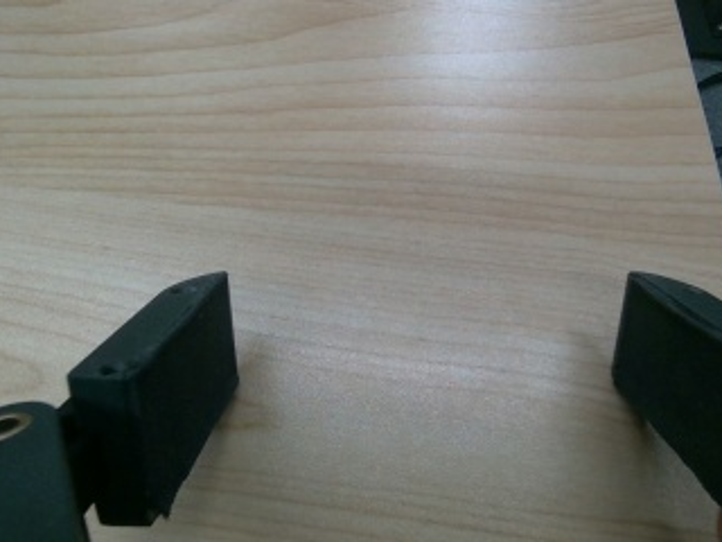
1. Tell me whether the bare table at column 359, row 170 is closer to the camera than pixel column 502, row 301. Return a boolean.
false
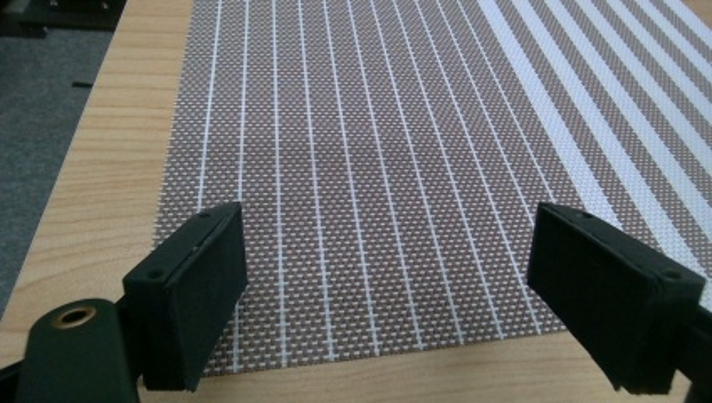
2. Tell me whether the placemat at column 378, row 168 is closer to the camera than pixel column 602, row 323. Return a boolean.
false
